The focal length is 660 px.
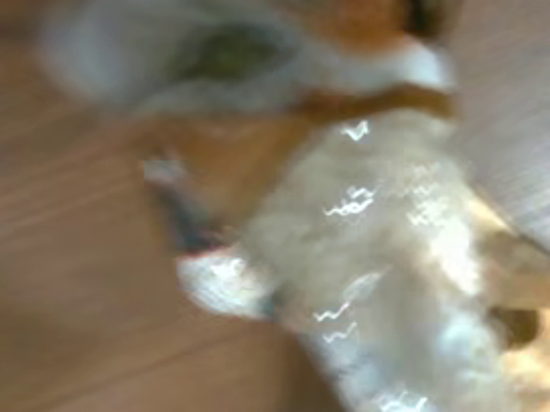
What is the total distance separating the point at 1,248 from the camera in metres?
0.158

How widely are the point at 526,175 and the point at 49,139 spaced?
0.105 m

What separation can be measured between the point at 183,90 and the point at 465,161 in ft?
0.207

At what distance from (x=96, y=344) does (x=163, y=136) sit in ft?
0.185

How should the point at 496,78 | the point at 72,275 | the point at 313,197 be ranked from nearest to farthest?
the point at 313,197 < the point at 496,78 < the point at 72,275

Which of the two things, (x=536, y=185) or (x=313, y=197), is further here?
(x=536, y=185)

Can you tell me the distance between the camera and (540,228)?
0.155 m

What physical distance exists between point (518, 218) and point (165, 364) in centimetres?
9.6

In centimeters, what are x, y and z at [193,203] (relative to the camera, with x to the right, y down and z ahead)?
(-1.7, 0.0, 15.3)

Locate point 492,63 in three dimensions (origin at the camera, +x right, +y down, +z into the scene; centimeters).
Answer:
(4.7, -3.1, 13.9)

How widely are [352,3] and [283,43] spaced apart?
0.015 metres

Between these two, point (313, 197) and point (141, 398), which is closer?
point (313, 197)

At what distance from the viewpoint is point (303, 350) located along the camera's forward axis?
0.169 meters

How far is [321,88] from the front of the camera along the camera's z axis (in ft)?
0.408

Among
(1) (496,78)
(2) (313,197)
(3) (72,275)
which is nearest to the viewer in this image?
(2) (313,197)

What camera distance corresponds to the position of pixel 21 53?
0.463 ft

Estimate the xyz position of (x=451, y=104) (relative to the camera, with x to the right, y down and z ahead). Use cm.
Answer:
(3.9, -2.3, 14.3)

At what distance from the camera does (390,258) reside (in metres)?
0.118

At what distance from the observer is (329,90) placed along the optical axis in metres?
0.123

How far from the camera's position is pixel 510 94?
142mm

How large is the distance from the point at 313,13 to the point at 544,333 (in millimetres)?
99

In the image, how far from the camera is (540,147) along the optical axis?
14.6 cm

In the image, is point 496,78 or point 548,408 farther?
point 548,408
